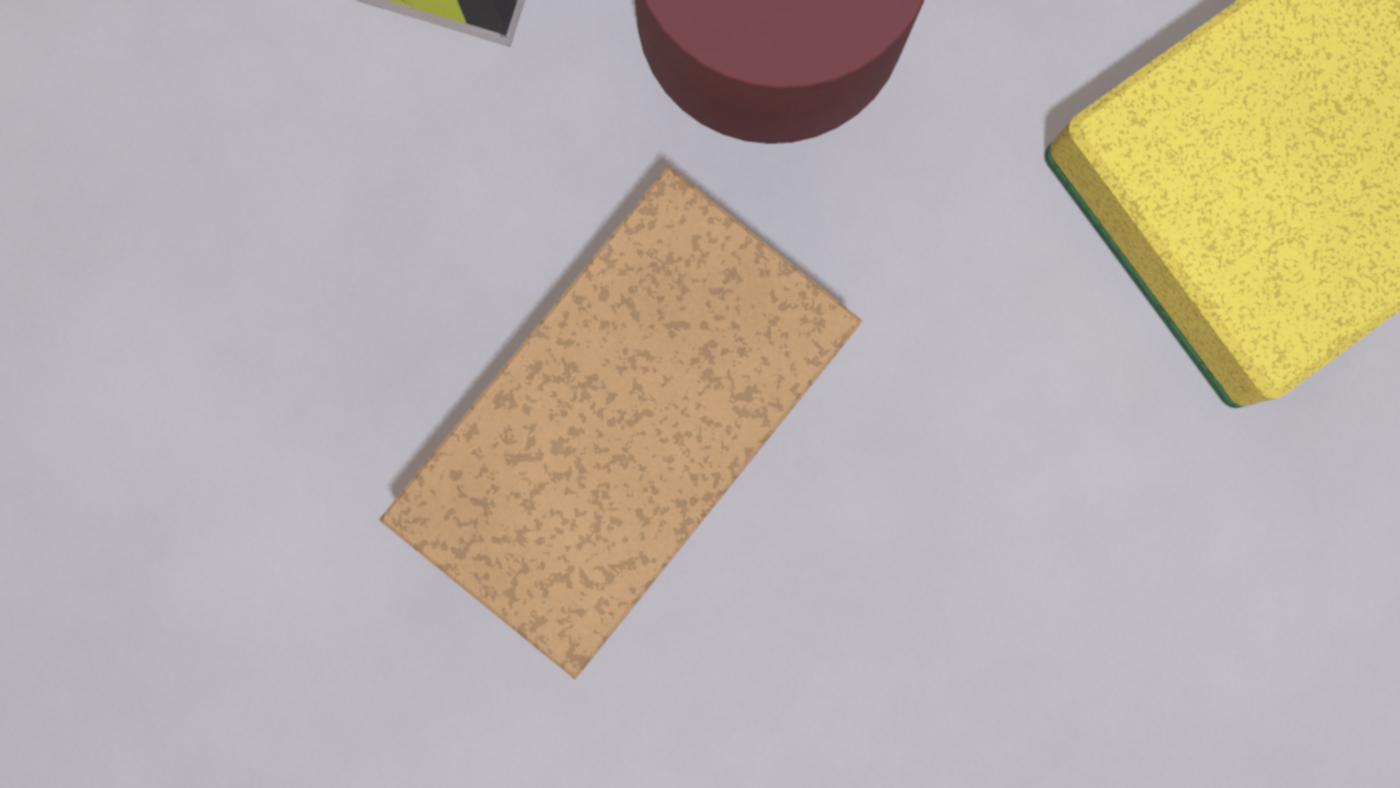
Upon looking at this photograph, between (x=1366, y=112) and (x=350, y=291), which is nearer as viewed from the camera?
(x=1366, y=112)

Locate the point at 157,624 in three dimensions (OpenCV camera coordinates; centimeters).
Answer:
(-11.9, 5.0, 41.4)

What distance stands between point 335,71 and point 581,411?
104mm

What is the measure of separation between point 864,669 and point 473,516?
0.095m

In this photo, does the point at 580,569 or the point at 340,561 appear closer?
the point at 580,569

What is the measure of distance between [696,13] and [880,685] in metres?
0.150

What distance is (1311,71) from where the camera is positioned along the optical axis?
395 millimetres

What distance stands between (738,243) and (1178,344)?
0.107 m

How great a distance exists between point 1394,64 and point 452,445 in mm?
211

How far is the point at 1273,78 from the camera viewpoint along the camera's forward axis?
0.395 metres

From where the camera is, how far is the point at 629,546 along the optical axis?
380mm

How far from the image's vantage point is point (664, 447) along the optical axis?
0.382 metres

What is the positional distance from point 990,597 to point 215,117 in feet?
0.665

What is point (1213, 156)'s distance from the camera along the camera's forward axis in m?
0.394

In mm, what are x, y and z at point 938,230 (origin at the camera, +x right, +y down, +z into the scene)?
(53, -37, 423)

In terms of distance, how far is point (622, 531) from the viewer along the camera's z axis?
1.249 feet

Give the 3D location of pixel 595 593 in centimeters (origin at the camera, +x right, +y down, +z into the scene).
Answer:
(-2.1, 4.0, 37.9)

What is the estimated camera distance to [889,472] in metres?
0.418

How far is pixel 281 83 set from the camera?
16.70 inches

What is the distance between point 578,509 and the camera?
1.249 ft
